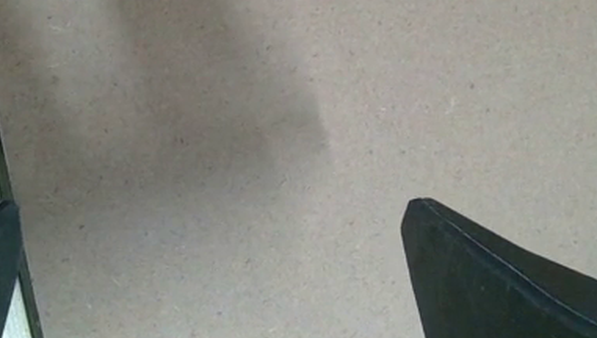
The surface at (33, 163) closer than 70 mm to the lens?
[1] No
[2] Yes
[1] No
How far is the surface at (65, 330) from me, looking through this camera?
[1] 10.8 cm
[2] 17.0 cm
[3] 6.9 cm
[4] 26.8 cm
[2] 17.0 cm
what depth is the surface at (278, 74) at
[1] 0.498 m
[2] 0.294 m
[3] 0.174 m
[3] 0.174 m
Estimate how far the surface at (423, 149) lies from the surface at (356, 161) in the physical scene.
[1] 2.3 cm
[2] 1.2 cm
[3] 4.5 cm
[1] 2.3 cm
